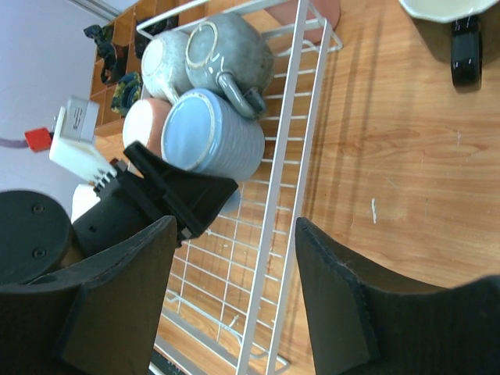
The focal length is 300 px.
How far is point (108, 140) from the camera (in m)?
0.75
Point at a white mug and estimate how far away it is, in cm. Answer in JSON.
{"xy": [166, 80], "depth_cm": 38.9}
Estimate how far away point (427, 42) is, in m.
0.25
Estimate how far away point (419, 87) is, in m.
0.31
